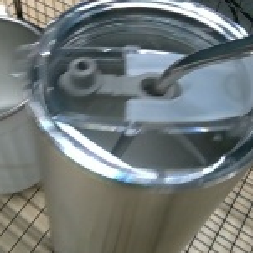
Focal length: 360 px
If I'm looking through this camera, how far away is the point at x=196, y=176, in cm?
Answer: 11.5 cm
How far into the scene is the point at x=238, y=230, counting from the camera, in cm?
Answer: 28.1 cm
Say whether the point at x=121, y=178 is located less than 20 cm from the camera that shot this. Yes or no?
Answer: yes
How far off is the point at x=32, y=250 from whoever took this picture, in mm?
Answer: 258 mm
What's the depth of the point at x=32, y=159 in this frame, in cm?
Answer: 23.5 cm
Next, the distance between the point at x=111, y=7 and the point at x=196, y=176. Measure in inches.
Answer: 2.9 in
